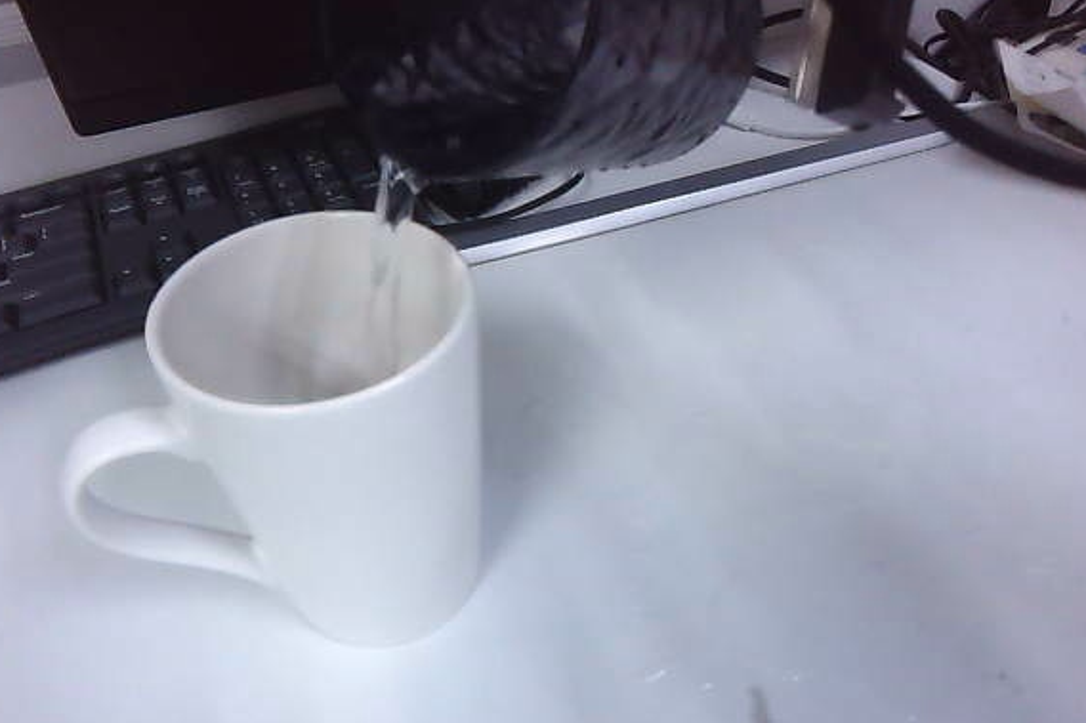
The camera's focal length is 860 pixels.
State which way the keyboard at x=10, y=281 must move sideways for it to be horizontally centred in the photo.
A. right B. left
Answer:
A
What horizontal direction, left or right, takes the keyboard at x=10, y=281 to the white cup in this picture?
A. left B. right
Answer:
B
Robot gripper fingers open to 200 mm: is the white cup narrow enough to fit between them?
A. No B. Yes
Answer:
B
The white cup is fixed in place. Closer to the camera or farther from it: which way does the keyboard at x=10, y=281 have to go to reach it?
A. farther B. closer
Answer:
B
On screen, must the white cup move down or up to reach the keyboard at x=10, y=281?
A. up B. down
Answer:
A
